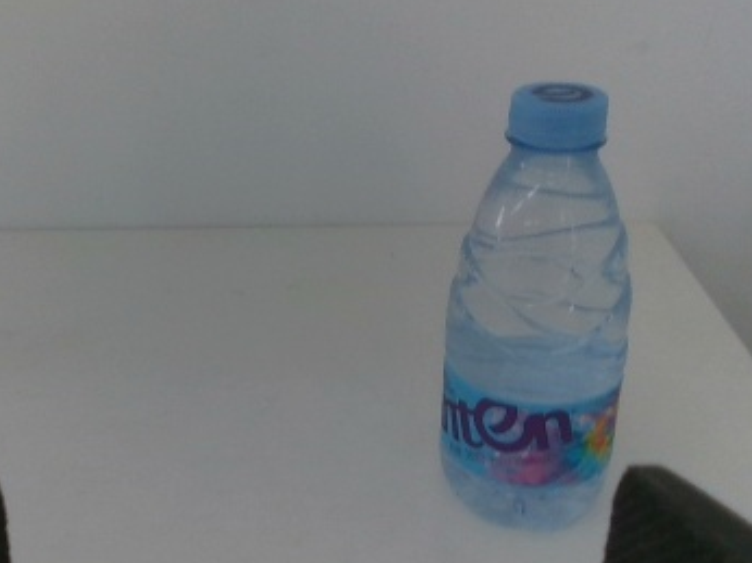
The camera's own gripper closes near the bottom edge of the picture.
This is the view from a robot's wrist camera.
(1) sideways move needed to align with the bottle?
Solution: right 8.9cm
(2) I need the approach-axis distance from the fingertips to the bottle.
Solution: roughly 21.0cm
